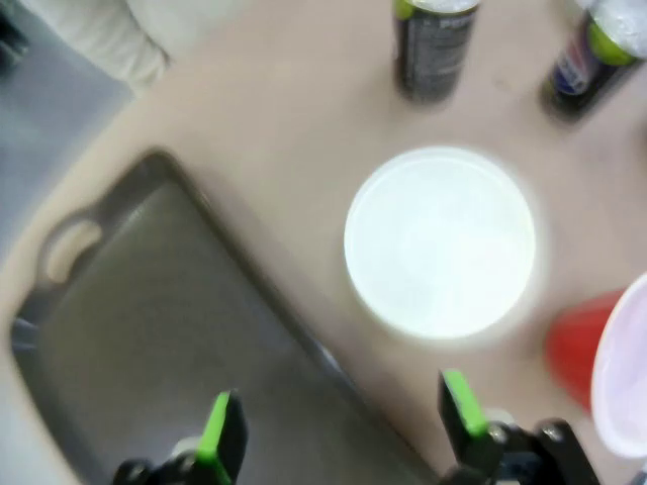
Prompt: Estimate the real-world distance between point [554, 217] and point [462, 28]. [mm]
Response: 149 millimetres

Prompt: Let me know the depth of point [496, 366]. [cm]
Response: 22.5 centimetres

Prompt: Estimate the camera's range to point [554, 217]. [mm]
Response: 231 millimetres

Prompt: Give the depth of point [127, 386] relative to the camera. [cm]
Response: 26.4 centimetres

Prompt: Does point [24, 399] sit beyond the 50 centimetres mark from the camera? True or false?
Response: false

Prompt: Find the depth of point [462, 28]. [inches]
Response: 6.6 inches

